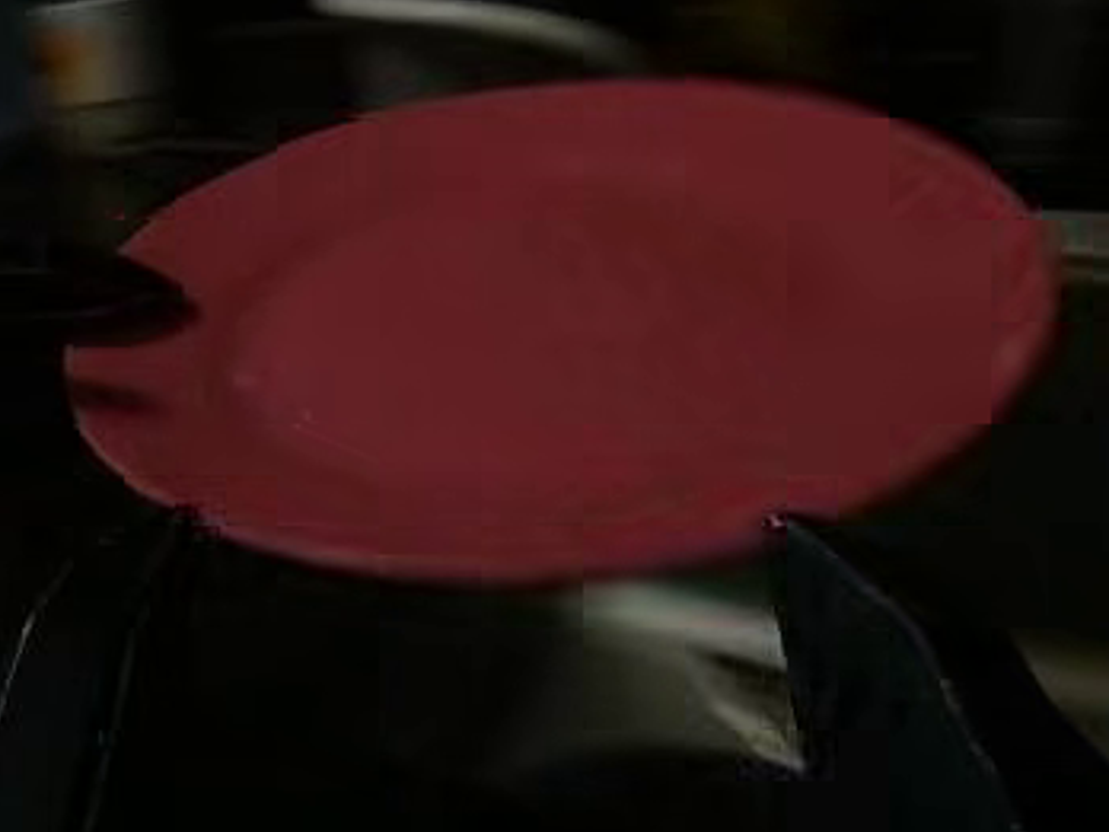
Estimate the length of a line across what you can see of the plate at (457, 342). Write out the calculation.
Physical size ≈ 20.6 cm
Opposite edges: (65, 378), (1058, 288)
Size in the image = √((1058 - 65)² + (378 - 288)²) = 997 px
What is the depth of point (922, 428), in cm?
22.9
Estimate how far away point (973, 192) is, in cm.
28.6
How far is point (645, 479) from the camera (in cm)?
24.4
